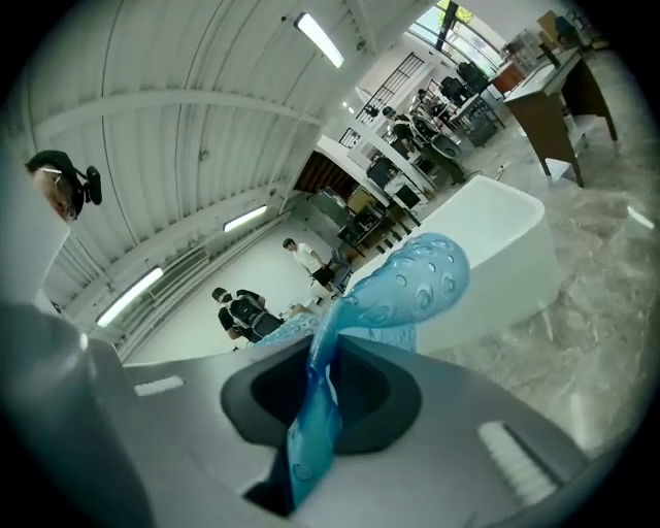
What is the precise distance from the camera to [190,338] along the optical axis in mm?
2310

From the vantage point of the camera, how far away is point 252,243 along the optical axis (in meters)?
4.212

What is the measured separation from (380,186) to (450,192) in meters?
1.752

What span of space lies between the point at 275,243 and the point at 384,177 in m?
3.567

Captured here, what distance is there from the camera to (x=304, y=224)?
228.86 inches

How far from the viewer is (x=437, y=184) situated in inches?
105.78

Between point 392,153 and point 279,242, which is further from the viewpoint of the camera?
point 279,242

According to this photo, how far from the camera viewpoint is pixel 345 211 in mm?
4078

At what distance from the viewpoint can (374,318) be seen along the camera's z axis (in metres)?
0.102

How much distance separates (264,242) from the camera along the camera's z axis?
4.558 m

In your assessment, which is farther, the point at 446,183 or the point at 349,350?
the point at 446,183

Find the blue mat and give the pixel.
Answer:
[316, 413]

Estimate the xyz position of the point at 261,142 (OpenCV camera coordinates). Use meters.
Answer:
(-1.093, -1.953, 2.149)

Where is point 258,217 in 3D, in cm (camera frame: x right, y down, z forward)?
(-191.6, -118.8, 409.8)

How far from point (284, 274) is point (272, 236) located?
1352mm

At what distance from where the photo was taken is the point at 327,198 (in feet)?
13.437

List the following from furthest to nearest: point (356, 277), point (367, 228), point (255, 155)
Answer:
point (367, 228)
point (255, 155)
point (356, 277)

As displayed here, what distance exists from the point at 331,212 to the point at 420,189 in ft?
7.674
